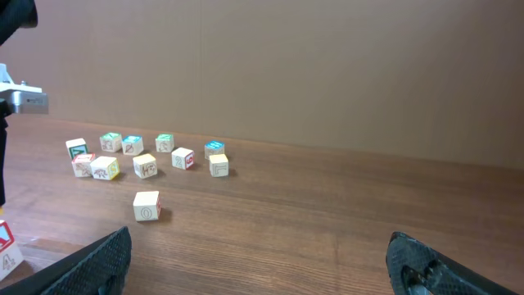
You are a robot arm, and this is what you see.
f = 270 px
Lining my fingers up with the pale cube at (146,204) takes a sideways move of 15.5 cm left.
To be level with the pale cube at (146,204), the gripper must still advance 22.1 cm.
Relative to my fingers, the oval-marked cube at (104,168) is on my left.
